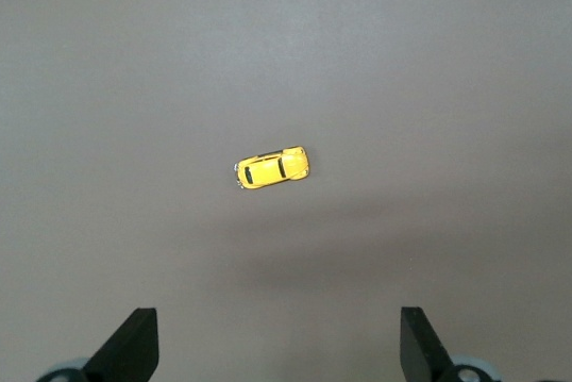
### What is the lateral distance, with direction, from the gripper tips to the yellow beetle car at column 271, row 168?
My estimate is 4.0 cm to the left.

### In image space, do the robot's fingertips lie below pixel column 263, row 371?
No.

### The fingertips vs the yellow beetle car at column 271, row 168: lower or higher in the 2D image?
In the 2D image, the fingertips appear lower than the yellow beetle car at column 271, row 168.

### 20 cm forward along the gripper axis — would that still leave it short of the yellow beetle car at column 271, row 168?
yes

